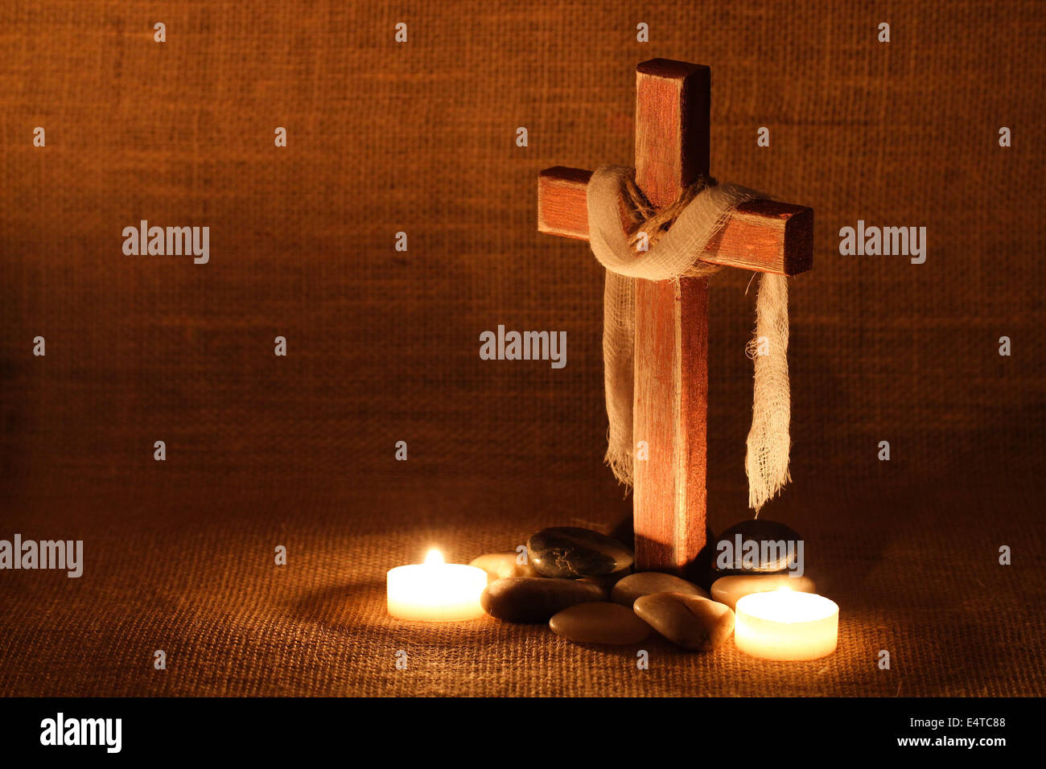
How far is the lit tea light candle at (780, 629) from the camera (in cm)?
91.4
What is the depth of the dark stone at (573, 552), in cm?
96.9
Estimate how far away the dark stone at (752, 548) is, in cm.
97.5
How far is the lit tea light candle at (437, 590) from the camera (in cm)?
95.5
